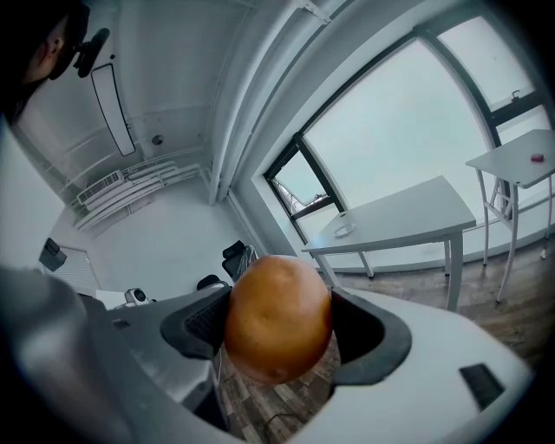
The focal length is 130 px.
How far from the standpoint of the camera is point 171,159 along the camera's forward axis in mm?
2052

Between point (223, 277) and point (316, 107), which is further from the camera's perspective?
point (223, 277)

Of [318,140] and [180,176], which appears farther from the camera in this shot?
[180,176]

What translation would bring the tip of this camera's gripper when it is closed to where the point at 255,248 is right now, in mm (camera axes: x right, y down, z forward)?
(-481, 510, 2555)

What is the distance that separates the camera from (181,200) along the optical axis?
228.2cm

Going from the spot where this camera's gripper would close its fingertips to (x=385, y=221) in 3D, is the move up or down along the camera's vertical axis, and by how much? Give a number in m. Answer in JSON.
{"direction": "up", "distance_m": 0.052}

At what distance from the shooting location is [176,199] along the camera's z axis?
87.89 inches

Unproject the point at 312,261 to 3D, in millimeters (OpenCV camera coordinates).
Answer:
(571, 681, 2133)

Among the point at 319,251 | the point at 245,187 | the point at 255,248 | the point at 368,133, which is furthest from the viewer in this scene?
the point at 255,248

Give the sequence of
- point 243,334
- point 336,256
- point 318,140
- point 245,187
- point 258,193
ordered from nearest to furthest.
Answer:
point 243,334
point 318,140
point 336,256
point 258,193
point 245,187

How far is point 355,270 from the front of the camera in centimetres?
135.0

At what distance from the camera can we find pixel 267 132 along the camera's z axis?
133.9cm

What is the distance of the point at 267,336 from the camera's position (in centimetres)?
6.9

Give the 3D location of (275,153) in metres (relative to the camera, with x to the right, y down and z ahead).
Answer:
(-0.049, -0.910, 1.652)

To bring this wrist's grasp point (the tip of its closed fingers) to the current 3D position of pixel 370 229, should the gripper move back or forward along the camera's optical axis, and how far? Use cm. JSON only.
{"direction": "forward", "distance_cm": 45.7}

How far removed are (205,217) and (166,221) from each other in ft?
2.566

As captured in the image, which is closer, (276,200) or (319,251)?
(319,251)

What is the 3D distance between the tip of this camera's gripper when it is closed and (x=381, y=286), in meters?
1.385

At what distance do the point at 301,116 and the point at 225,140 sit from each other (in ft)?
2.590

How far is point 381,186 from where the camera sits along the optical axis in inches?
42.58

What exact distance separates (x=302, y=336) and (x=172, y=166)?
300.5 centimetres

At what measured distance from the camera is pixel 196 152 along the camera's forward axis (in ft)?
7.633

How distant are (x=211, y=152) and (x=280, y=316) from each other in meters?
3.005

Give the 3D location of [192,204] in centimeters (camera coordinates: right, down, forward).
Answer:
(-176.8, -35.0, 237.5)

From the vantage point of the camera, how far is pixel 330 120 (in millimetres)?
1104

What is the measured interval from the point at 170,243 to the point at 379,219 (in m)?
2.974

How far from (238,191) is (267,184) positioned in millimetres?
736
